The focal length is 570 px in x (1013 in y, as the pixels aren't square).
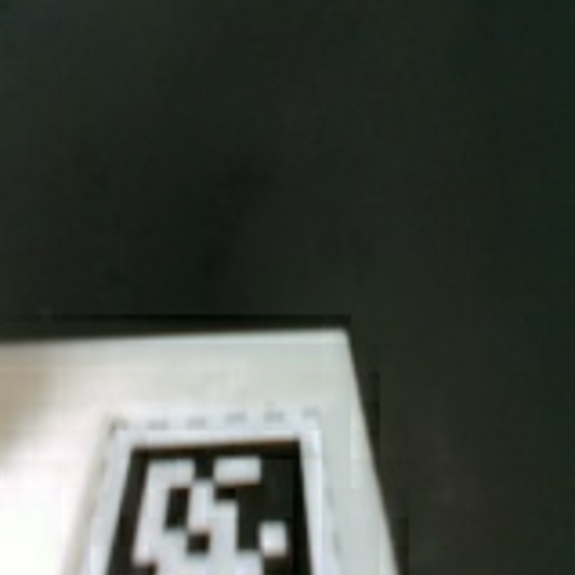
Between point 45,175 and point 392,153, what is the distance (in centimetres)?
7.8

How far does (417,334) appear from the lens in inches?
5.58

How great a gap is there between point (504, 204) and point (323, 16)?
0.050m

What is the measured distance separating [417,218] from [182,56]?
5.8cm

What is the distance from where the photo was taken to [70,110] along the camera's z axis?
4.90 inches

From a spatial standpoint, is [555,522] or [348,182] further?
[555,522]

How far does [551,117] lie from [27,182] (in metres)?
0.119

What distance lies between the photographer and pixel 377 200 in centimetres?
13.4

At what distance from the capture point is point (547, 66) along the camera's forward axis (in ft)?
0.432

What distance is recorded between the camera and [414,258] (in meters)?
0.138

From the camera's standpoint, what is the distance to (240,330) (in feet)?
0.451

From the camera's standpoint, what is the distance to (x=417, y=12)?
0.127 metres

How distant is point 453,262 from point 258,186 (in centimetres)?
4.8

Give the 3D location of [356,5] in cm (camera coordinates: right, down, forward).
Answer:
(1.5, -3.4, 12.6)

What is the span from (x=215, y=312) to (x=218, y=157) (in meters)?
0.021

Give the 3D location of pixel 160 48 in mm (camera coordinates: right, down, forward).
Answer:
(-27, -29, 124)

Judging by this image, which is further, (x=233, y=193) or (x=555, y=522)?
(x=555, y=522)

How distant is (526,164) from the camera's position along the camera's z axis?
0.445 feet

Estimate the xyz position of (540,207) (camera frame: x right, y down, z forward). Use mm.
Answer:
(60, -11, 138)

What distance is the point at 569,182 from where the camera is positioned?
137 millimetres
